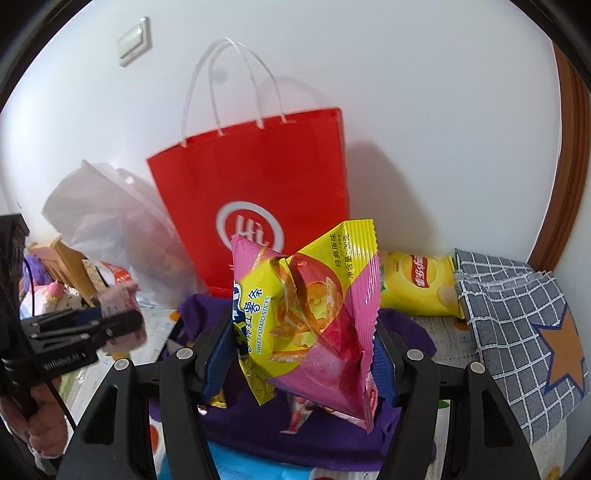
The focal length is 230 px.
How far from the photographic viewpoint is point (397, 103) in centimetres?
24.2

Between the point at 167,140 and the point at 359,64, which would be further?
the point at 167,140

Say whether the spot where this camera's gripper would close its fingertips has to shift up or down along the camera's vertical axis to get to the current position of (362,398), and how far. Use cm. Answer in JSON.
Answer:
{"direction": "down", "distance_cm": 3.2}

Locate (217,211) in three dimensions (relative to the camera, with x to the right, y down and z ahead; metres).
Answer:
(-0.094, -0.046, 0.245)

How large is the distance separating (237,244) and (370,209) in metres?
0.280

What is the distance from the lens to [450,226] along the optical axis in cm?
33.3

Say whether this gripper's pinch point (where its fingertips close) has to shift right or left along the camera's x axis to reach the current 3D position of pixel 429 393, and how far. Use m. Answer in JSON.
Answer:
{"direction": "right", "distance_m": 0.040}

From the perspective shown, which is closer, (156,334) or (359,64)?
(359,64)

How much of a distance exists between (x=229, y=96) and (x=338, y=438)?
1.545 feet

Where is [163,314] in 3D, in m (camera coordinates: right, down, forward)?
(-0.264, 0.121, 0.371)

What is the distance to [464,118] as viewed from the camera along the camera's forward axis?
0.225 metres

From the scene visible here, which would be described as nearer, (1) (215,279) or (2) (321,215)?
(2) (321,215)

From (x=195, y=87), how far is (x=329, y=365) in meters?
0.392

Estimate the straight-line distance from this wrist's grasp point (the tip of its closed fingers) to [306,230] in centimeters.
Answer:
12.2

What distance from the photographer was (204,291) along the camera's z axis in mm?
384

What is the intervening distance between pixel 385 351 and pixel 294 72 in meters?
0.327

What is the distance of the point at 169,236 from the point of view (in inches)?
13.37

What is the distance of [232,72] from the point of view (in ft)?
0.798

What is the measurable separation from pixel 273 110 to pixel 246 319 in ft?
0.967

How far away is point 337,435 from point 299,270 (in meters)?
0.223

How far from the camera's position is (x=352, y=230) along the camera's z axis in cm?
10.6

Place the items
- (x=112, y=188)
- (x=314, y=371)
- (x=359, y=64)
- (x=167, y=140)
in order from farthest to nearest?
(x=167, y=140), (x=112, y=188), (x=359, y=64), (x=314, y=371)

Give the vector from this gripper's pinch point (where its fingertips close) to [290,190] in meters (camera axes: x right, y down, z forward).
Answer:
(-0.010, -0.094, 0.080)

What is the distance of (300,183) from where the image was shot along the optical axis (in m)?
0.202

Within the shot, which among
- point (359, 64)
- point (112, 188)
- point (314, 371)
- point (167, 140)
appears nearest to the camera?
point (314, 371)

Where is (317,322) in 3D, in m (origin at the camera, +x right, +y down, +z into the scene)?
(0.008, 0.031, 0.096)

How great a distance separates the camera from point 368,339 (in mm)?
92
